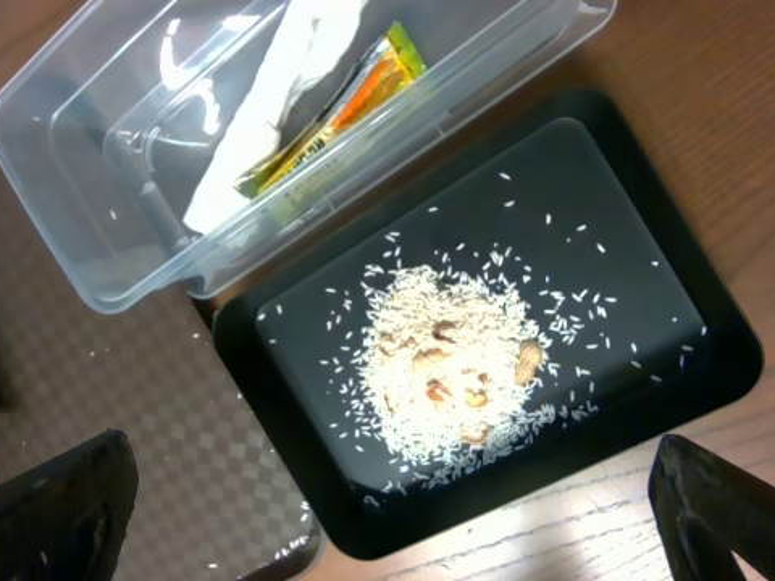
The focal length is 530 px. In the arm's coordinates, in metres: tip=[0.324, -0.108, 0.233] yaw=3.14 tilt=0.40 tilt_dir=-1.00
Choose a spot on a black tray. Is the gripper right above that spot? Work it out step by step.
Black tray: pixel (564, 167)
Spot straight below the gripper: (473, 307)
Gap right in the image ≈ 0.052 m
Gap up in the image ≈ 0.085 m
Image right, in the arm's axes = (cos(yaw), sin(yaw)) = (cos(3.14), sin(3.14)) = (-1.000, 0.002)
Image up, in the arm's axes = (-sin(yaw), cos(yaw)) = (-0.002, -1.000)
Move = gap right × image right + gap up × image up = 0.052 × (-1.000, 0.002) + 0.085 × (-0.002, -1.000) = (-0.052, -0.085) m
Target = tip + move = (0.324, -0.108) + (-0.052, -0.085) = (0.272, -0.193) m
Length of the move = √((-0.052)² + (-0.085)²) = 0.100 m
Lined up (within 0.02 m)? 0.100 ≥ 0.02, so no
